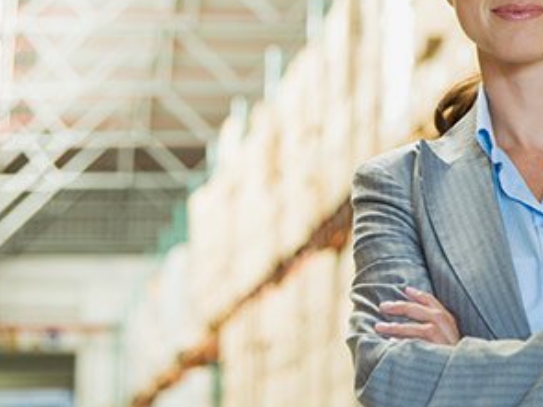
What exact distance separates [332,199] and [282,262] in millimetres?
1849

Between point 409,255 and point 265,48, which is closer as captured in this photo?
point 409,255

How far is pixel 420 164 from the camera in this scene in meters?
2.21

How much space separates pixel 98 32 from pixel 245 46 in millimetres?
1781

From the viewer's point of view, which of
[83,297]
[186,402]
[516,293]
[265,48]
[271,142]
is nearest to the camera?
[516,293]

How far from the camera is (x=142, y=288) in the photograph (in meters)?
22.7

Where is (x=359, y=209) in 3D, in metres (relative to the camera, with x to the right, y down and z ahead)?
(0.11, 0.01, 2.27)

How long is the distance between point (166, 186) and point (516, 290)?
2082 centimetres

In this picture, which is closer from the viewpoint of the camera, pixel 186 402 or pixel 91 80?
pixel 186 402

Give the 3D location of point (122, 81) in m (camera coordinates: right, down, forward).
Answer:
(-1.67, -1.36, 19.70)

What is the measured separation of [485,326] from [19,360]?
89.4 ft

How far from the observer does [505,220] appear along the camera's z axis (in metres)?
2.13

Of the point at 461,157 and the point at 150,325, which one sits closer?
the point at 461,157

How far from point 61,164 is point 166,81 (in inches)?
212

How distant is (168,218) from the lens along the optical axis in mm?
26235

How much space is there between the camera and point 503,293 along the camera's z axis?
6.79 ft

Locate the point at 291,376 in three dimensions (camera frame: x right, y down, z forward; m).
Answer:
(0.12, 1.00, 10.16)

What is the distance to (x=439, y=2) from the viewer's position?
670cm

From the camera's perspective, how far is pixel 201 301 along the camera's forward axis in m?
14.9

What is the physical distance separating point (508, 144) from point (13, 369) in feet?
90.7

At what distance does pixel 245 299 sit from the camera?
12.3 metres

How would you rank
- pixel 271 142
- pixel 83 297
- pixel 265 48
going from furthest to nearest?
pixel 83 297 → pixel 265 48 → pixel 271 142

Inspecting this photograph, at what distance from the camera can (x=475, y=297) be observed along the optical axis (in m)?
2.08
